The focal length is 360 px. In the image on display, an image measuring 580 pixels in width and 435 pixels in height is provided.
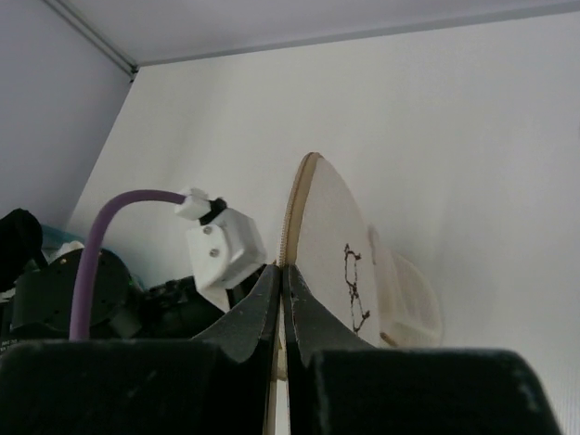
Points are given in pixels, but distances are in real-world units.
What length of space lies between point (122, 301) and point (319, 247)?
141 mm

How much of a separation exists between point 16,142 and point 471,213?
866 mm

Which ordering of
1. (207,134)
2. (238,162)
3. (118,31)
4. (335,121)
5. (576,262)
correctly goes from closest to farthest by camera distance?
(576,262) < (335,121) < (238,162) < (207,134) < (118,31)

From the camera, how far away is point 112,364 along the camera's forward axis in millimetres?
33

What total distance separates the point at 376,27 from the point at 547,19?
24.4 centimetres

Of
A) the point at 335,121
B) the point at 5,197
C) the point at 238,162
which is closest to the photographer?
the point at 335,121

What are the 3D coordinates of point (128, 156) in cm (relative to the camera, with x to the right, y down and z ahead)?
(-34.6, -13.1, 77.8)

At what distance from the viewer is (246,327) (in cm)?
8.2

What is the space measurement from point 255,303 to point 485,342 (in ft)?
1.212

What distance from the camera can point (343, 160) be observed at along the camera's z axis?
54.0cm

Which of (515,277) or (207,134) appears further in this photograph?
(207,134)

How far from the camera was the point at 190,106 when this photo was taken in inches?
29.53

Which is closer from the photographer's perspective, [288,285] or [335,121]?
[288,285]

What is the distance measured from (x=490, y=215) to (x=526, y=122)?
5.13 inches

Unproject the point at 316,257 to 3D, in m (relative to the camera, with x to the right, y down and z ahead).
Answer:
(0.012, 0.018, 0.164)

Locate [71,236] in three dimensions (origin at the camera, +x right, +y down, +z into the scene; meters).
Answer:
(-0.383, 0.033, 0.635)

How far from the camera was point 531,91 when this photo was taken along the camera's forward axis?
1.498ft

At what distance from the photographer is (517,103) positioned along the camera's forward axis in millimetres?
459

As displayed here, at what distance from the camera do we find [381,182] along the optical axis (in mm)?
499

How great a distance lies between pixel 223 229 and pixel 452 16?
53.3cm

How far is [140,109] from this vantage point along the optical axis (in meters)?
0.825

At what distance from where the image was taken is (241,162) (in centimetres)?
62.8

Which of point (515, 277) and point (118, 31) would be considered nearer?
point (515, 277)
